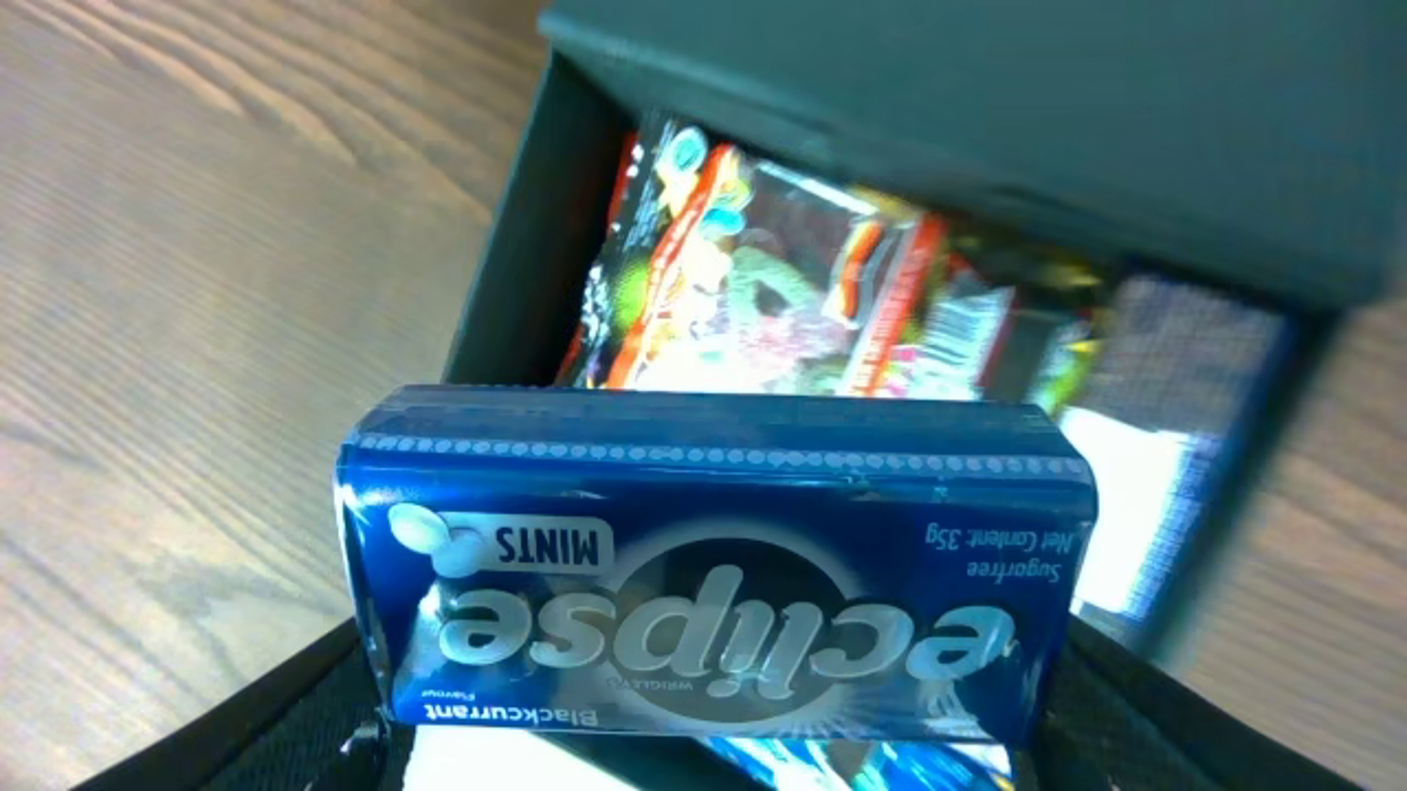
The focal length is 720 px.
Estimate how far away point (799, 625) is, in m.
0.08
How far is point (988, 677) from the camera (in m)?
0.08
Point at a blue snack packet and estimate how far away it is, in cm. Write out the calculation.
Position in the image: (651, 561)
Edge pixels: (345, 554), (1075, 575)
Size in pixels = √((1075 − 345)² + (575 − 554)²) = 730 px
Actual size ≈ 7.5 cm
Distance = focal length × actual size ÷ size in pixels = 720 × 7.5 ÷ 730 = 7.4 cm
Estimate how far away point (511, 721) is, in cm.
8.2
